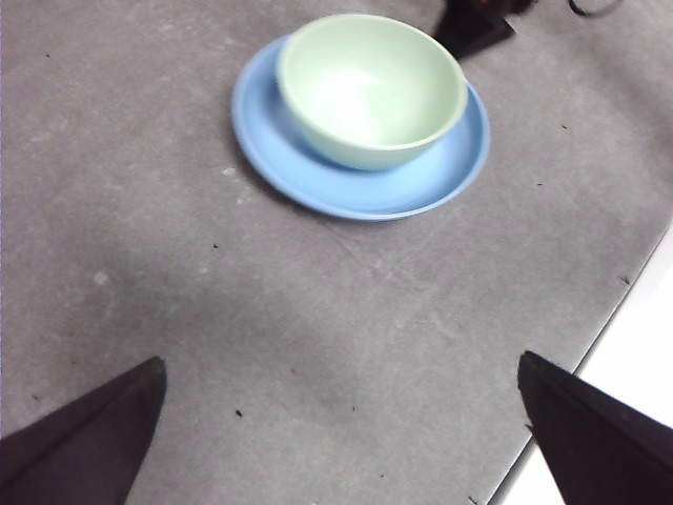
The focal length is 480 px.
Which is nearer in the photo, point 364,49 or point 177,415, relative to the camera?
point 177,415

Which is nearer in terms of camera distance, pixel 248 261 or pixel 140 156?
pixel 248 261

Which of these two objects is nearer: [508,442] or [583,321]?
[508,442]

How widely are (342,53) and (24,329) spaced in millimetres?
317

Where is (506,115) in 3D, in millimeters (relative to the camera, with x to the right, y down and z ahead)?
(156, -133, 462)

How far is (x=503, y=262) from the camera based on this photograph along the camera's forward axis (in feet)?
1.273

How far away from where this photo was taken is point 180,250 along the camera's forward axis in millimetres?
355

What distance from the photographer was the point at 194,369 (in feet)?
1.045

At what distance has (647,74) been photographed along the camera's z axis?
51.8 centimetres

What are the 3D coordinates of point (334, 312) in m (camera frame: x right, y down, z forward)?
(-0.007, 0.044, 0.349)

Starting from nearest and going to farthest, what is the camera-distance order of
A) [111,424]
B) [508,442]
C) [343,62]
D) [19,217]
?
1. [111,424]
2. [508,442]
3. [19,217]
4. [343,62]

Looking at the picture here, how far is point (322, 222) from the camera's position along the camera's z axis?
382mm

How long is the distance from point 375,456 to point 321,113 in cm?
27.1

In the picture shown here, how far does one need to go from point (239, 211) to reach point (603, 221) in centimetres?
31.2

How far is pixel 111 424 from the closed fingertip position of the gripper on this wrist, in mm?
55

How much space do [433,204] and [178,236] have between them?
196 mm

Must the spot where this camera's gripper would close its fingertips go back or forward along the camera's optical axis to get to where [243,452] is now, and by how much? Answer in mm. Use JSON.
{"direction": "forward", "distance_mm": 178}

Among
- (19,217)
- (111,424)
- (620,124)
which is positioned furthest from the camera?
(620,124)

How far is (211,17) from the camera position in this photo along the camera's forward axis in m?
0.469

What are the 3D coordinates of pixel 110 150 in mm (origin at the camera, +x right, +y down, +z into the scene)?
(-187, -82, 386)

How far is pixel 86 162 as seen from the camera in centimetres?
37.8

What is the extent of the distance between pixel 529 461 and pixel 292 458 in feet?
0.520

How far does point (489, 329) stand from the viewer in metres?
0.360

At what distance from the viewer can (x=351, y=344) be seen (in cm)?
34.1

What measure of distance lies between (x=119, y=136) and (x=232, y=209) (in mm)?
116

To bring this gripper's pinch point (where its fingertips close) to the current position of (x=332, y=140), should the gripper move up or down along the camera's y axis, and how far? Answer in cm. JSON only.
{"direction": "up", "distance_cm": 11.2}

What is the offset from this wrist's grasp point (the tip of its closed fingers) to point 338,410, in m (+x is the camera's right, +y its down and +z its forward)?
(-0.005, 0.076, 0.197)
